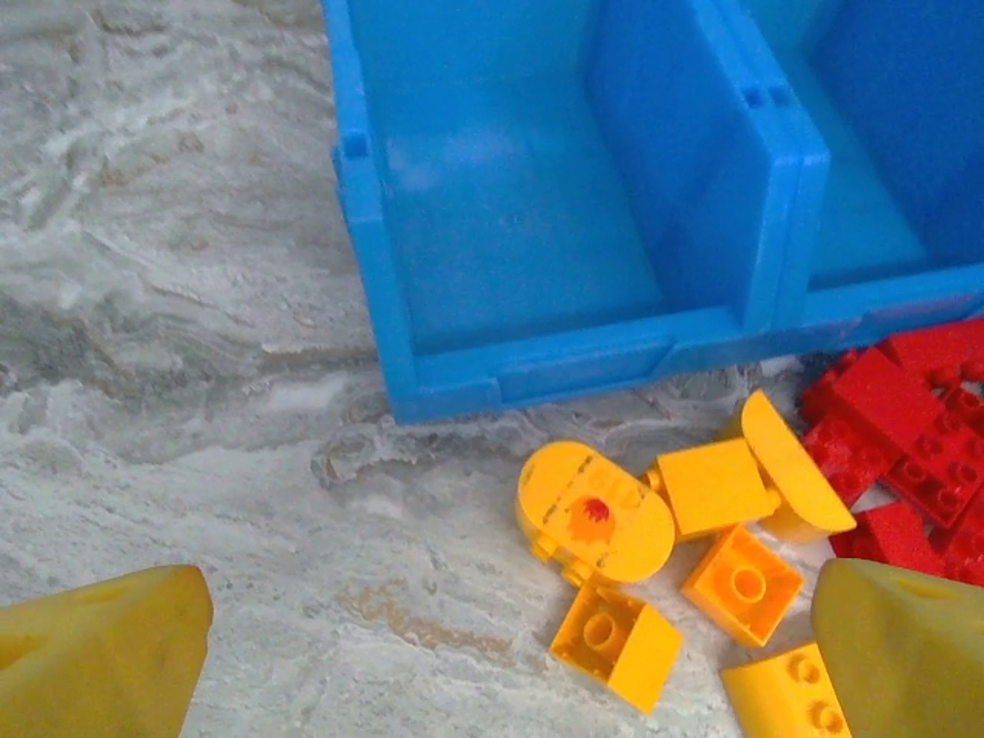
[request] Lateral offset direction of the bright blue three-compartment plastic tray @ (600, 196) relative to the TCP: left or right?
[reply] right
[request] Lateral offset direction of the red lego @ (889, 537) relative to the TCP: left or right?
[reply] right
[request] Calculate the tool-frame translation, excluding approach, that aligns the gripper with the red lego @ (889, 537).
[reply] right 147 mm, down 85 mm
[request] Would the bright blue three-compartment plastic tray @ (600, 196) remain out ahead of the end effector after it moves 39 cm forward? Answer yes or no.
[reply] no
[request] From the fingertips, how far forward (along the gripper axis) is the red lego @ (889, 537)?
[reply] 112 mm
